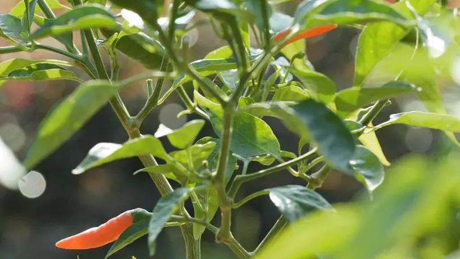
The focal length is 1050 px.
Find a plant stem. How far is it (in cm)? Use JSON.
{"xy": [221, 175], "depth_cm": 39.1}
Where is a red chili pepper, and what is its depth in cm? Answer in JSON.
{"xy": [103, 231], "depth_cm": 47.1}
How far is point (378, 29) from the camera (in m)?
0.378
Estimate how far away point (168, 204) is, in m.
0.378
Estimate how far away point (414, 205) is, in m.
0.255
